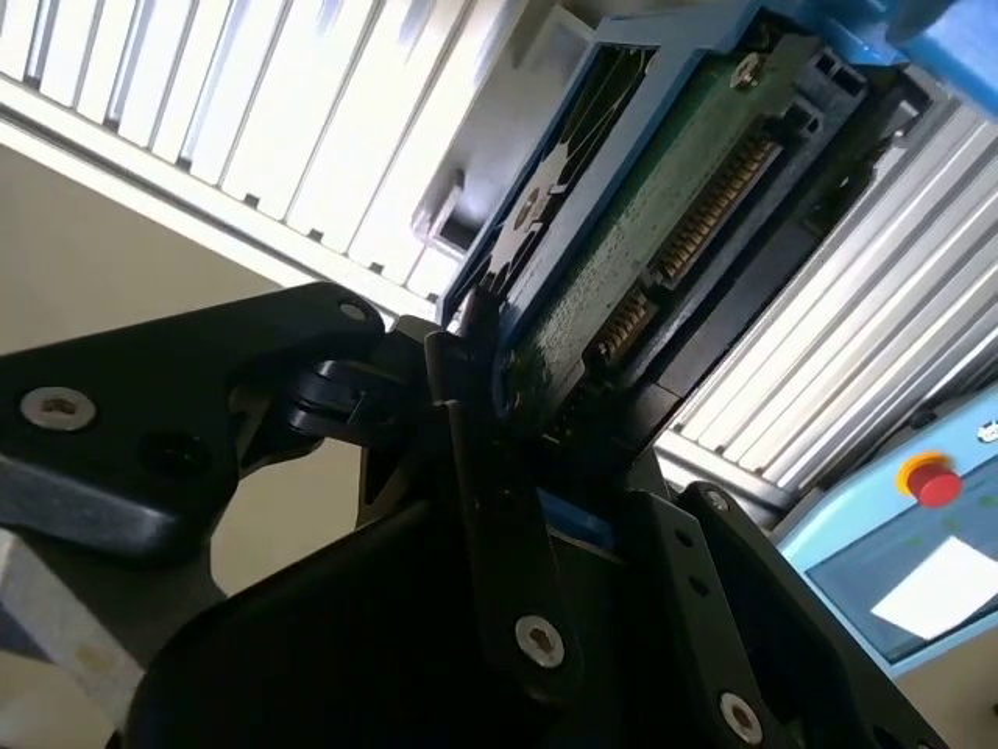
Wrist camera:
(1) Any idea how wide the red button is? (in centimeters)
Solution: 2.8 cm
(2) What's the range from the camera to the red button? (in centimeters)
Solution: 39.5 cm
